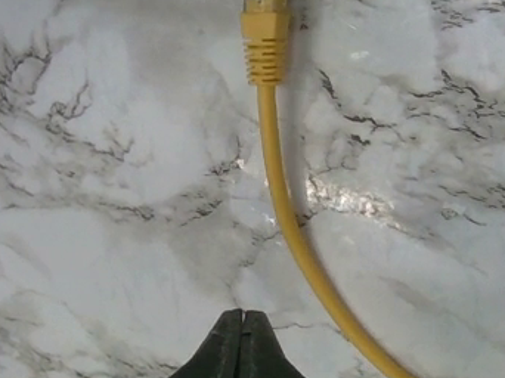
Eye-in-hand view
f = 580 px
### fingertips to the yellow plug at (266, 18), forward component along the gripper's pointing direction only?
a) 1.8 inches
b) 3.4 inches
b

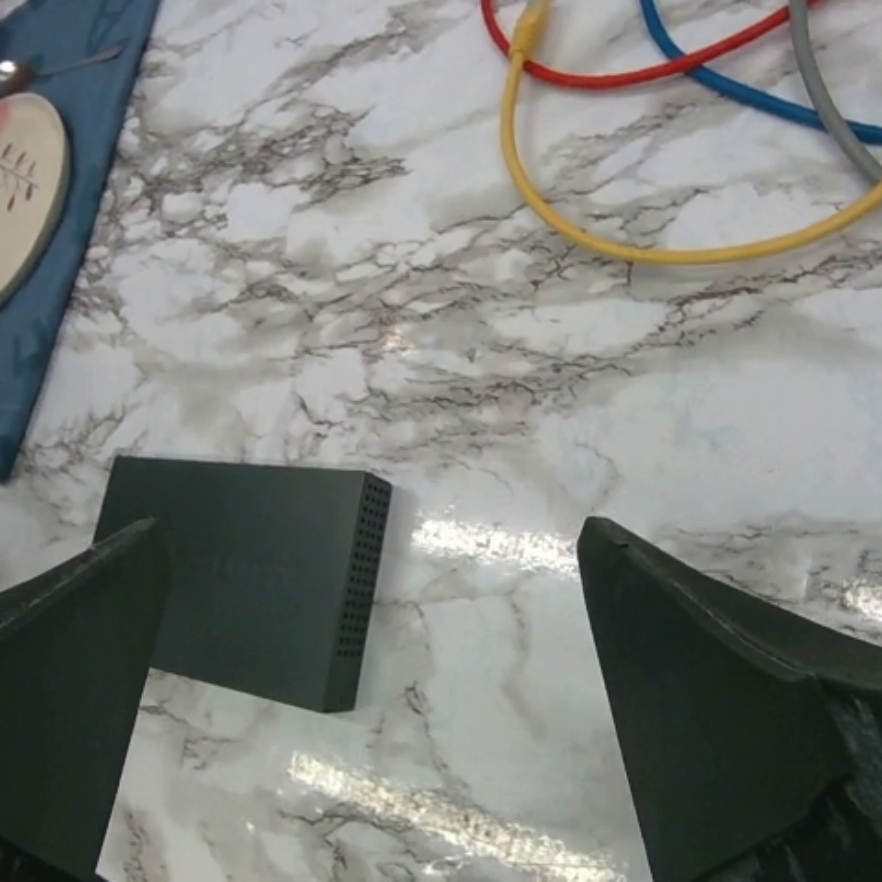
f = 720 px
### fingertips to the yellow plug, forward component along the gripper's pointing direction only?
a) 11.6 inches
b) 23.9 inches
a

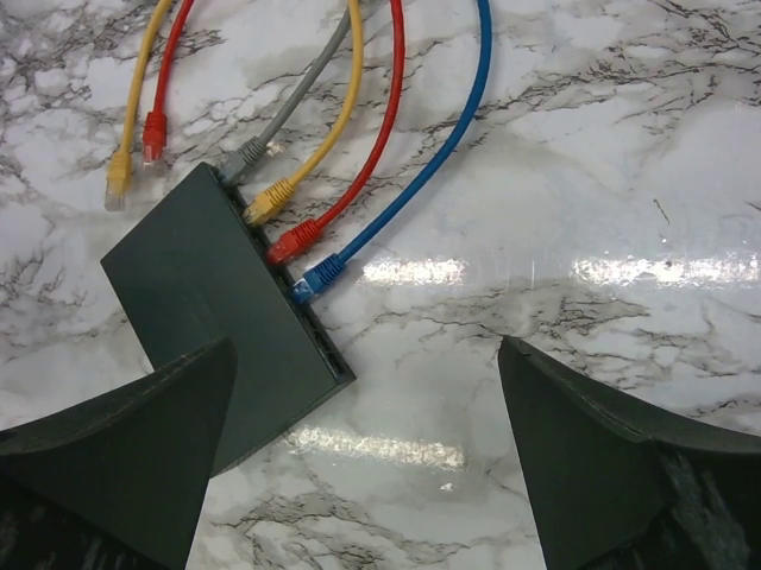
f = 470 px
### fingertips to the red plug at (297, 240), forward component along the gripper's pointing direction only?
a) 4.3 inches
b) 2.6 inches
a

